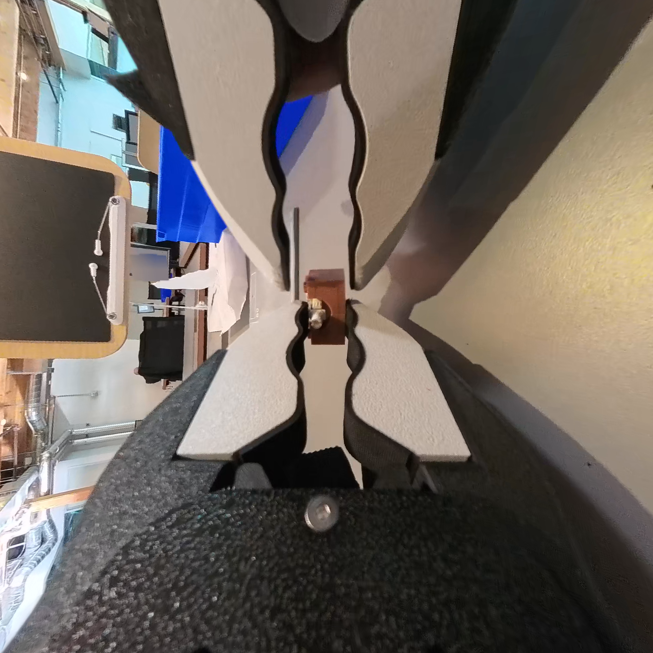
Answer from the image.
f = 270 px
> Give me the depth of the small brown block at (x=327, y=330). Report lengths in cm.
About 13 cm
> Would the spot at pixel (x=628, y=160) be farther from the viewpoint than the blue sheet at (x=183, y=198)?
No
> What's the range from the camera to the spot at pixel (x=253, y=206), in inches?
About 4 in
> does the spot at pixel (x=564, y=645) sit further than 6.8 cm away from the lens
No
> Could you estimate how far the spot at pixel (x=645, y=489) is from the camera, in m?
About 0.07 m
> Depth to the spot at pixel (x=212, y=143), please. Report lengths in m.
About 0.08 m
